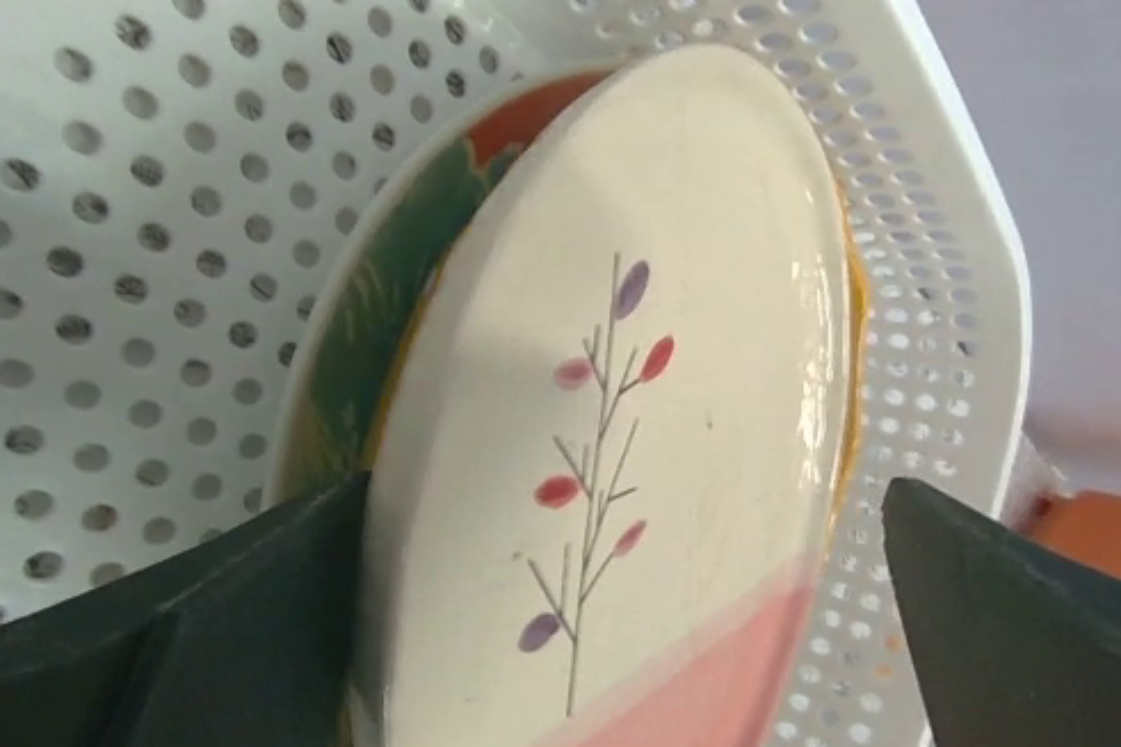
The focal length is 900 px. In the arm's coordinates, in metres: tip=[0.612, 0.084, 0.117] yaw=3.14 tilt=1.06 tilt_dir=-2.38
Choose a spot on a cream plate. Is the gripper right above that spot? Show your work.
Cream plate: pixel (606, 476)
Going straight down, the gripper lands at: (556, 476)
Gap right in the image ≈ 0.017 m
Gap up in the image ≈ -0.005 m
Image right, in the arm's axes = (cos(yaw), sin(yaw)) = (cos(3.14), sin(3.14)) = (-1.000, 0.002)
Image up, in the arm's axes = (-sin(yaw), cos(yaw)) = (-0.002, -1.000)
Move = gap right * image right + gap up * image up = 0.017 * (-1.000, 0.002) + (-0.005) * (-0.002, -1.000) = (-0.017, 0.005) m
Target = tip + move = (0.612, 0.084) + (-0.017, 0.005) = (0.595, 0.089) m
Distance to move = sqrt((-0.017)^2 + 0.005^2) = 0.018 m
Lined up (within 0.02 m)? 0.018 < 0.02, so yes
